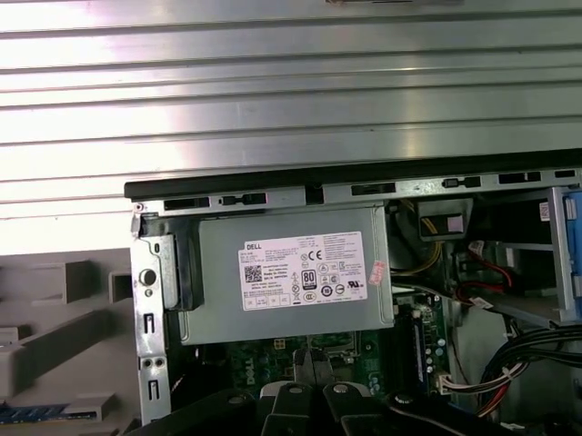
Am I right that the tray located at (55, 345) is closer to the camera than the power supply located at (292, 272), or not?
nope
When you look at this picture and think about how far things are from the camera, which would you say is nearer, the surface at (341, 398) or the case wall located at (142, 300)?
surface at (341, 398)
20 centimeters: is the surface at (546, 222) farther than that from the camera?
yep
